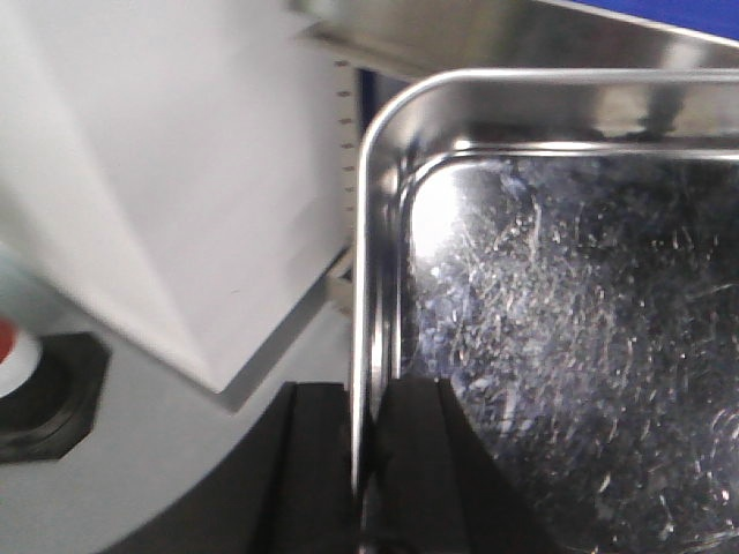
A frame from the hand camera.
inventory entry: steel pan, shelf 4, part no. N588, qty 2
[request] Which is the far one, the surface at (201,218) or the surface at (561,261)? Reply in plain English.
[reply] Given the surface at (201,218) and the surface at (561,261), the farther one from the lens is the surface at (201,218).
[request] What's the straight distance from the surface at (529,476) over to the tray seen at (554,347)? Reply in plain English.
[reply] The vector from the surface at (529,476) to the tray seen at (554,347) has a length of 3.3 centimetres.
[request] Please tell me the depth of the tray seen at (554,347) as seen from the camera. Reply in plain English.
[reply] Looking through the camera, the tray seen at (554,347) is about 15.2 centimetres away.
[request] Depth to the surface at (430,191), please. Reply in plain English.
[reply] From the viewpoint of this photo, the surface at (430,191) is 16.5 centimetres away.
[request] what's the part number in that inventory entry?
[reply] the part number is N588.
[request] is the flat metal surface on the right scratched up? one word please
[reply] yes
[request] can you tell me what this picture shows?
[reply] a close-up of a scuffed, shiny metal tray with a rounded rim, with dark gripper fingers at the bottom edge and a blurry white panel on the left.
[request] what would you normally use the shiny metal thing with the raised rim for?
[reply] holding or carrying things
